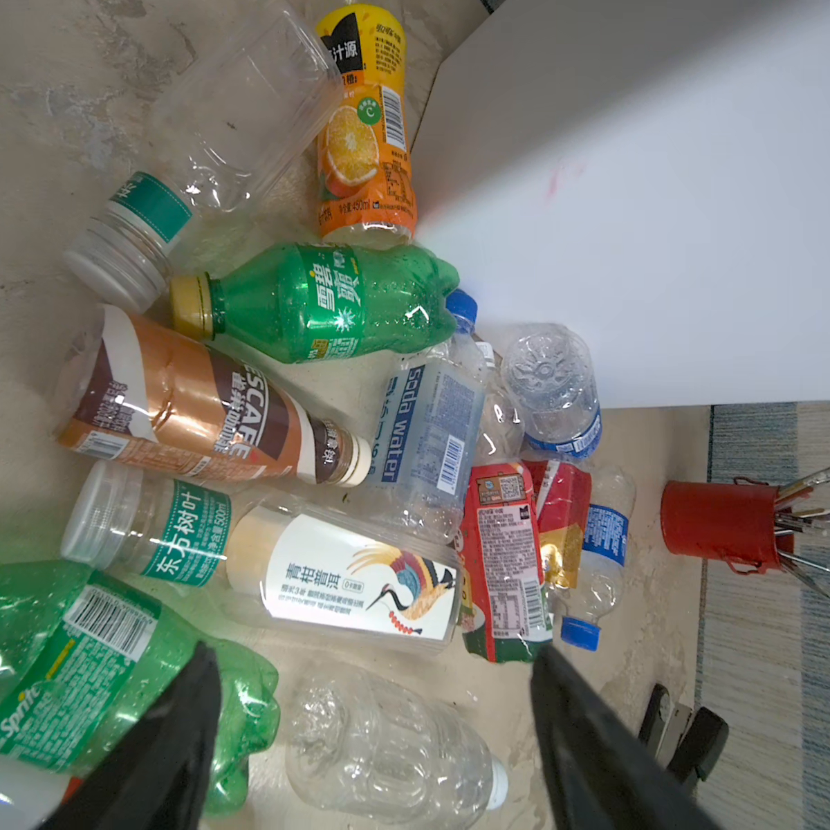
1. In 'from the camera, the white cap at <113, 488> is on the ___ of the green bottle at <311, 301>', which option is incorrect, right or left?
right
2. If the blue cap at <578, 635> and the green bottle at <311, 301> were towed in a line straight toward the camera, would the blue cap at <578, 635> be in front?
no
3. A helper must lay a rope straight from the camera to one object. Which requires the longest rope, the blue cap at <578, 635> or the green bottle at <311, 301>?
the blue cap
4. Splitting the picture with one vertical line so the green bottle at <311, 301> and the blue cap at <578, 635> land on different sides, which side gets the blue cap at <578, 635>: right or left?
right
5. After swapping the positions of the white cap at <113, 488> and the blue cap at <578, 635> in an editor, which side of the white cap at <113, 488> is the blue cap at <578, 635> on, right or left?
left
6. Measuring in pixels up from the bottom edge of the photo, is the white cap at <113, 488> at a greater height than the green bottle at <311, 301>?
no
